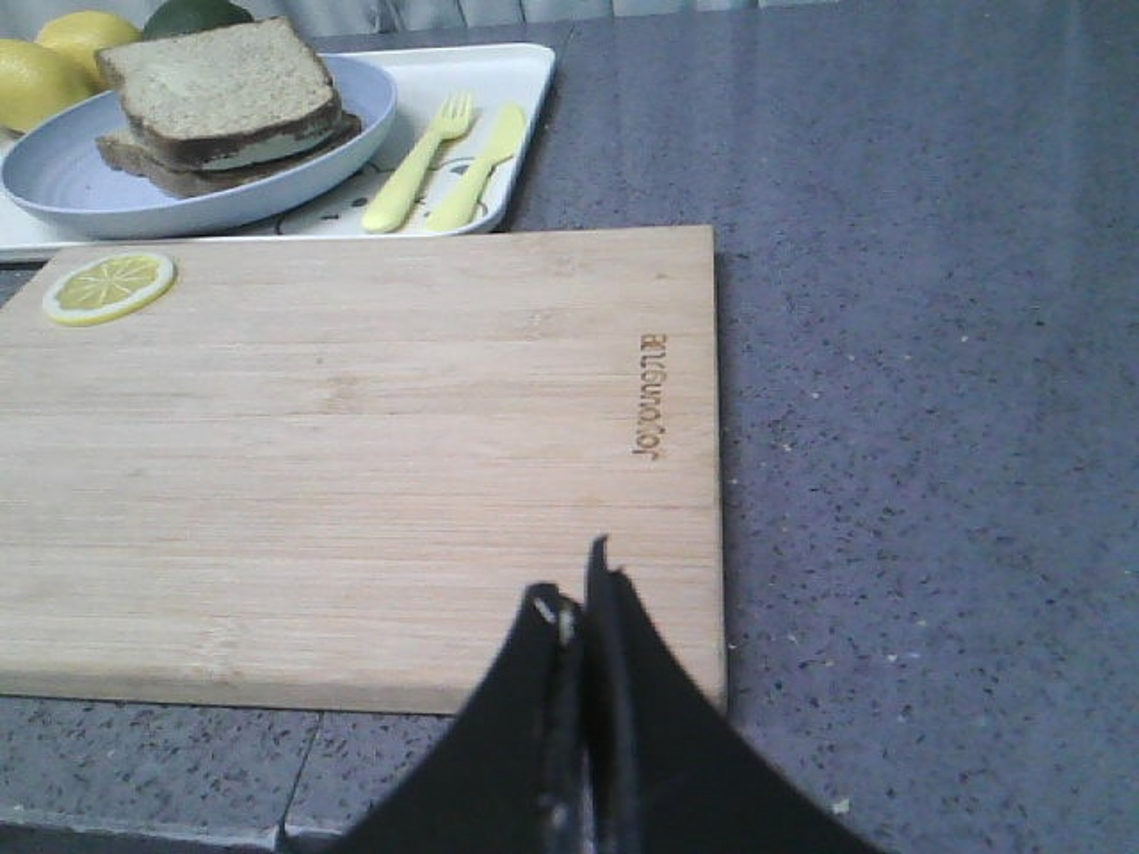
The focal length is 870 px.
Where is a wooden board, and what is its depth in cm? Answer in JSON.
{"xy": [290, 484], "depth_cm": 30.2}
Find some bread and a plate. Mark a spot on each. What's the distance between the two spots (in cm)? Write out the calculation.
Bread: at (235, 96), depth ~ 47.9 cm
Plate: at (57, 177), depth ~ 52.4 cm
Offset in the image plane ~ 12.6 cm
Depth offset = 52.4 - 47.9 = 4.5 cm
Total distance = sqrt(offset in the image plane**2 + depth offset**2) = sqrt(12.6**2 + 4.5**2) = 13.4 cm
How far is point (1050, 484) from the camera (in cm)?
28.8
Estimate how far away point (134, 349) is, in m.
0.38
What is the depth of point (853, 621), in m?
0.26
